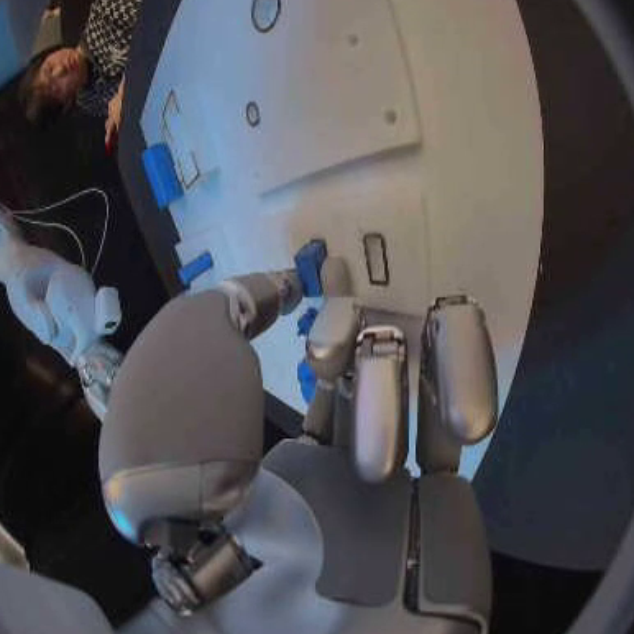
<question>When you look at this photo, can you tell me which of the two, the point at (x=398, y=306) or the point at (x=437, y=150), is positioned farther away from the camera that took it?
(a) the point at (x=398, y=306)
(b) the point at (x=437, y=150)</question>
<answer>a</answer>
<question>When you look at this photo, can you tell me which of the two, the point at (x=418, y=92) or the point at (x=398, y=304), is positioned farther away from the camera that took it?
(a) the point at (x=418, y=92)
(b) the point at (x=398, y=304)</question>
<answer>b</answer>
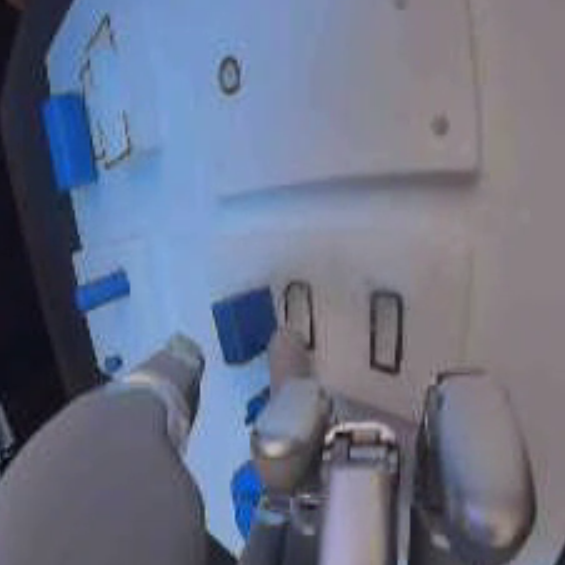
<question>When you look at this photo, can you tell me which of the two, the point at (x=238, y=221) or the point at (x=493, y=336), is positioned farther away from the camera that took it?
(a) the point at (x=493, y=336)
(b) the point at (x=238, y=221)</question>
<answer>b</answer>
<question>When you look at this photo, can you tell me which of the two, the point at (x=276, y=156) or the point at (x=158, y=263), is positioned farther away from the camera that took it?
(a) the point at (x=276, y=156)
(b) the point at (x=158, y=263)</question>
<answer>b</answer>
